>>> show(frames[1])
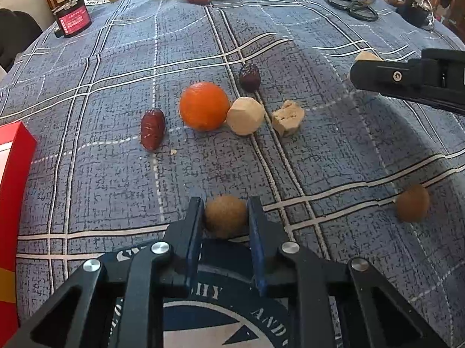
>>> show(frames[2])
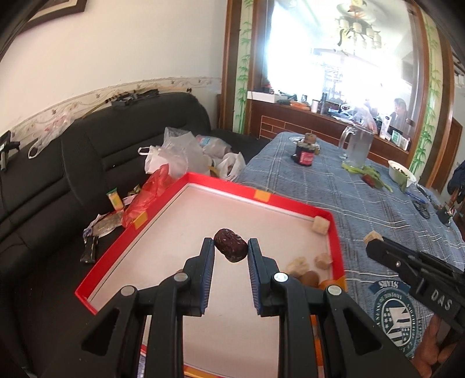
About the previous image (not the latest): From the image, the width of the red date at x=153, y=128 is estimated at 2 cm.
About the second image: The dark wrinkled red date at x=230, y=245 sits 11 cm from the camera.
